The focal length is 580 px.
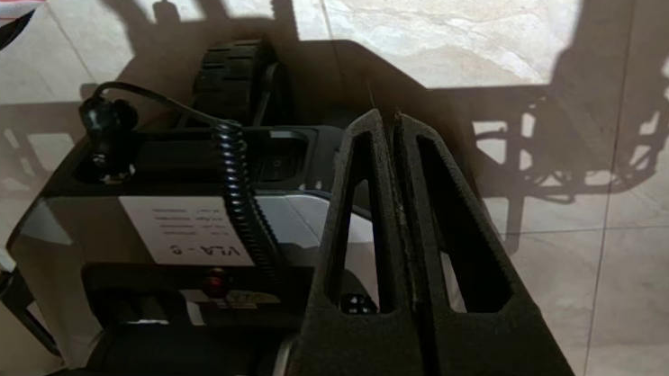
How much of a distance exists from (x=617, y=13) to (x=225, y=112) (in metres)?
0.39

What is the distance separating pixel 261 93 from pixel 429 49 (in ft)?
0.61

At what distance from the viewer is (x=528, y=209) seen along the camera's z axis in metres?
0.76

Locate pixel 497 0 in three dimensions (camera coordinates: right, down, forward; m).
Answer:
(0.159, -0.184, 0.555)

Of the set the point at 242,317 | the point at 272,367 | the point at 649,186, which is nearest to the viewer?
the point at 272,367

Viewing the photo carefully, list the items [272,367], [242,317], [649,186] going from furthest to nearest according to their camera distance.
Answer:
[649,186], [242,317], [272,367]

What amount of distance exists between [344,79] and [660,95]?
1.124 feet

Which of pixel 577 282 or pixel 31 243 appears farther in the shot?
pixel 577 282

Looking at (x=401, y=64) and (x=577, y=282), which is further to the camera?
(x=577, y=282)

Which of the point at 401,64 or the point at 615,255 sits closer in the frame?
the point at 401,64

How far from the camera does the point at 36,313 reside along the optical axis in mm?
773

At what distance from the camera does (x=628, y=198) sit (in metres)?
0.73

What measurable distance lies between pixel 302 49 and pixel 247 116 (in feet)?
0.44

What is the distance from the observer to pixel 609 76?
1.967ft

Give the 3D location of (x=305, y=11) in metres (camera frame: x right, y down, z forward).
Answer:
(-0.030, -0.183, 0.594)

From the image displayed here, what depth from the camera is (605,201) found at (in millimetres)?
734

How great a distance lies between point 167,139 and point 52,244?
14.4cm

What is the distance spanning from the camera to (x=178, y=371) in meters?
0.43

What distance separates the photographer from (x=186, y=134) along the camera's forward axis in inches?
19.13

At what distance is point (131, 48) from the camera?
2.154 feet

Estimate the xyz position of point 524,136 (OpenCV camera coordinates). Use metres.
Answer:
(0.222, -0.061, 0.675)

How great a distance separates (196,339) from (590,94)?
0.47 meters

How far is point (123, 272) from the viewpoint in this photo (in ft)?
1.76
